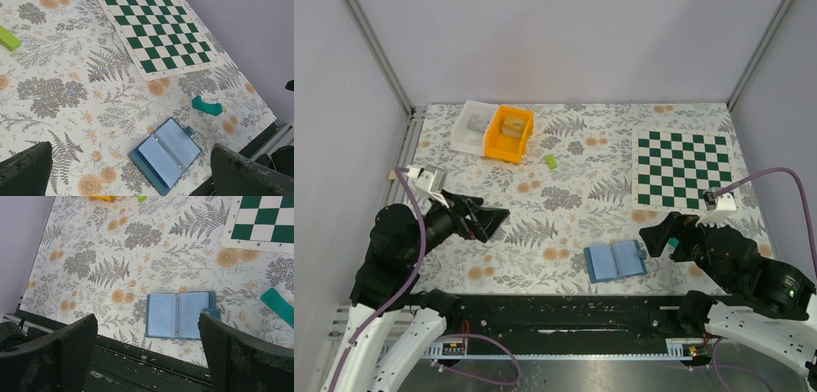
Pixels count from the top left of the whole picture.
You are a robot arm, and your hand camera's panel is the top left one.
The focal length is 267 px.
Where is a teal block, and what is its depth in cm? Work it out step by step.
Location: (206, 106)
Edges: (192, 100), (222, 112)
Size in pixels = sqrt((222 - 192)^2 + (112 - 100)^2) = 32 px
True size ≈ 8.4 cm
Depth = focal length * true size / size in pixels = 267 * 8.4 / 32 = 70.1 cm
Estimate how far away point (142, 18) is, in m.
0.74
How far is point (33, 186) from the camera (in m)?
0.12
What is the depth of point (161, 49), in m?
0.71
